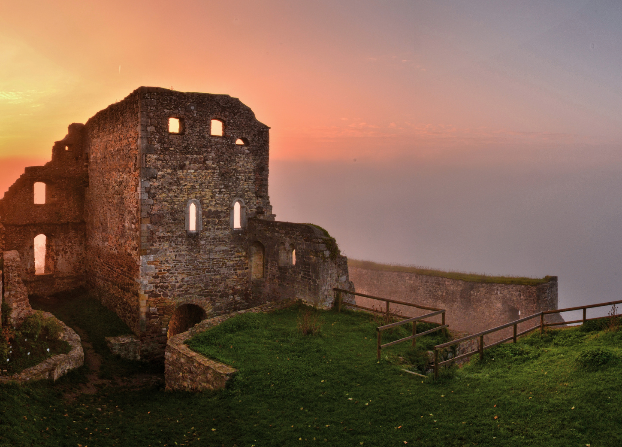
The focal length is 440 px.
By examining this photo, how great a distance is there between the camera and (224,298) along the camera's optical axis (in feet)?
56.7

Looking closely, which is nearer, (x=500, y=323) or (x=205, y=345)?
(x=205, y=345)

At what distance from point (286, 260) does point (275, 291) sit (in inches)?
52.5

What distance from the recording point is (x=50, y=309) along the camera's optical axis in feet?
60.1

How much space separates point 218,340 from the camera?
1228cm

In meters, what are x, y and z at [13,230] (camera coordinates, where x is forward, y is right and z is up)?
(19.67, -13.34, -0.31)

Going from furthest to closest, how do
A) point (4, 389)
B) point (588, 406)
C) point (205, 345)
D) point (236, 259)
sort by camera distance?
point (236, 259) → point (205, 345) → point (4, 389) → point (588, 406)

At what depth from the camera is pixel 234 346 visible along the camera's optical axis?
11.9 metres

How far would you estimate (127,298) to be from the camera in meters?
16.5

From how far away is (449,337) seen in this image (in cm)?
1271

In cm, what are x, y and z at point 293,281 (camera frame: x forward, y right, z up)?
(1598, -63, -209)

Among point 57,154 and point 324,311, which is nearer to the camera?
point 324,311

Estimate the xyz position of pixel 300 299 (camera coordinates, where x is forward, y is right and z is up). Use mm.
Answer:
(15710, -361, -2698)

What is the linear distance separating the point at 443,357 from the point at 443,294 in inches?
650

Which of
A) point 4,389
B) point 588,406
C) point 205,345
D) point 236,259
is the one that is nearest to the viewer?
point 588,406

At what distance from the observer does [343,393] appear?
9052 millimetres

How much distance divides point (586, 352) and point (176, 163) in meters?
13.4

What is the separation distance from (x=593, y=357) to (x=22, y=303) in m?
15.3

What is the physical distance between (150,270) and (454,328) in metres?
18.8

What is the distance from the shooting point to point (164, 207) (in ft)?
51.9

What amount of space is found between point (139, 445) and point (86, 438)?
1.21 meters

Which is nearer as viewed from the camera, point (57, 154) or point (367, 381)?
point (367, 381)

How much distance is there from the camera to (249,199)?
58.7 ft
